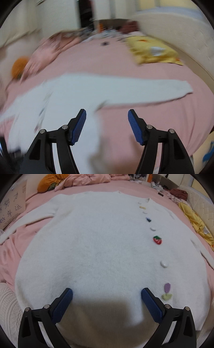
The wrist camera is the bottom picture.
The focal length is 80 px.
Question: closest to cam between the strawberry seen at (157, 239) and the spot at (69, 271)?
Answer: That would be the spot at (69, 271).

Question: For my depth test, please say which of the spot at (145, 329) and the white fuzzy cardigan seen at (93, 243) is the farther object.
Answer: That's the white fuzzy cardigan seen at (93, 243).

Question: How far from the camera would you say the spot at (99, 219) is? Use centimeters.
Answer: 15.4 centimeters, roughly.

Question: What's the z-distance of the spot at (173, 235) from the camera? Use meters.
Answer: Around 0.166 meters.

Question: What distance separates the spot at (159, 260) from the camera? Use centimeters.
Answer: It's 11.7 centimeters away.

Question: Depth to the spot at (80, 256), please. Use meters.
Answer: About 0.116 meters from the camera.

